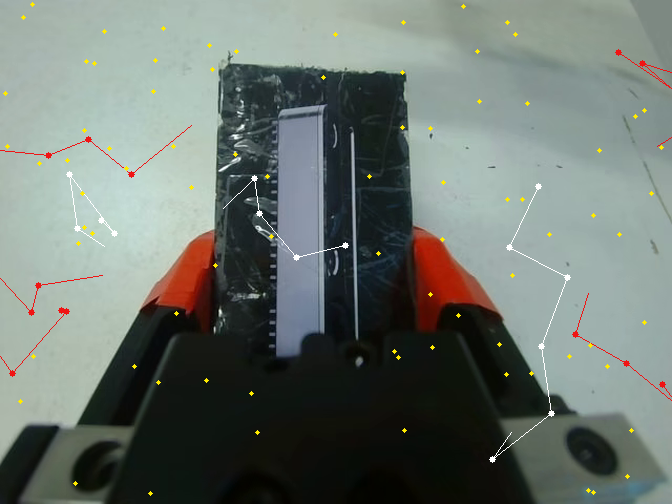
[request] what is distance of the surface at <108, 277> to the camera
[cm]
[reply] 11cm
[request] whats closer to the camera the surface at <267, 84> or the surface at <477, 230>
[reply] the surface at <267, 84>
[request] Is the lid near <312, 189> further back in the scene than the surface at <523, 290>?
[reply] no
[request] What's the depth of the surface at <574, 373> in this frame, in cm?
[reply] 12cm
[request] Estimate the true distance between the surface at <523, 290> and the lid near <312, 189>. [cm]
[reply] 10cm
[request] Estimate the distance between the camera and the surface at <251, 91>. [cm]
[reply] 11cm
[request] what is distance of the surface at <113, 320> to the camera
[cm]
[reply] 10cm
